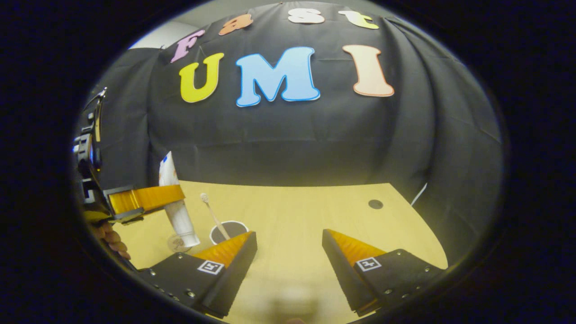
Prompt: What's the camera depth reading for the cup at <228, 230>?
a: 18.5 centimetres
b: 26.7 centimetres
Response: b: 26.7 centimetres

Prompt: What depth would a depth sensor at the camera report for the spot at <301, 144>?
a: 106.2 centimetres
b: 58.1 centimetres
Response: b: 58.1 centimetres

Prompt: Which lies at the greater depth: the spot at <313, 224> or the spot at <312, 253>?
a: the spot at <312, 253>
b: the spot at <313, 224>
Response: b: the spot at <313, 224>

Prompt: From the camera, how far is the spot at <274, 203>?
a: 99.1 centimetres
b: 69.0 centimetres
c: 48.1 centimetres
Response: c: 48.1 centimetres

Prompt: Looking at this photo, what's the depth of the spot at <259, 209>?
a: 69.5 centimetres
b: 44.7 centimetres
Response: b: 44.7 centimetres

